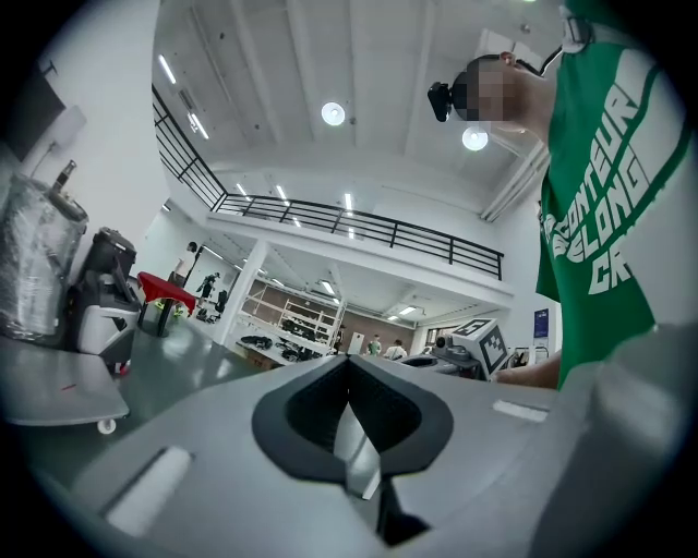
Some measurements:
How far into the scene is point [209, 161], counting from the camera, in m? 4.902 m
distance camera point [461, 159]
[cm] 317.4 cm
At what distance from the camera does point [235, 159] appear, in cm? 469.5 cm
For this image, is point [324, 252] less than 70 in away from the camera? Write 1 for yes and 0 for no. 0
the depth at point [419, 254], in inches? 122.5 in
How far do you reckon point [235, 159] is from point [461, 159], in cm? 739.9 cm
